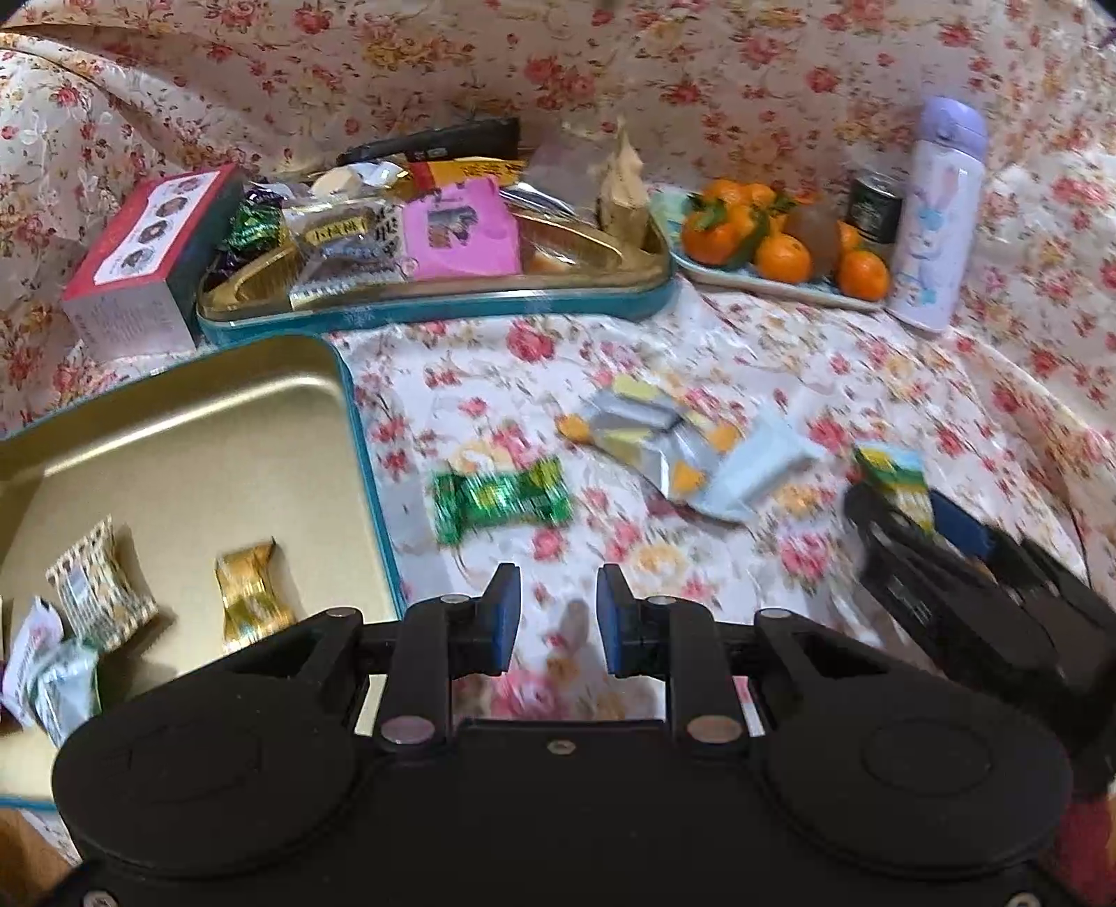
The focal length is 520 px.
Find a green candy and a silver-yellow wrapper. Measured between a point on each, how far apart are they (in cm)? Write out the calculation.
Green candy: pixel (499, 498), depth ≈ 21.6 cm
Silver-yellow wrapper: pixel (639, 431), depth ≈ 23.2 cm
Gap in the image plane ≈ 6.7 cm
Depth gap = 23.2 - 21.6 = 1.6 cm
Total distance = √(gap in the image plane² + depth gap²) = √(6.7² + 1.6²) = 6.9 cm
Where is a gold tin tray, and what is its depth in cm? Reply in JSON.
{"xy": [209, 391], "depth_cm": 23.3}
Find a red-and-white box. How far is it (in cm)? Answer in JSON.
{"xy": [139, 271], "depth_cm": 22.1}
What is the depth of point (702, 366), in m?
0.278
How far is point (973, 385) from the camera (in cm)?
31.4
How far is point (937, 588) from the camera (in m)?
0.137
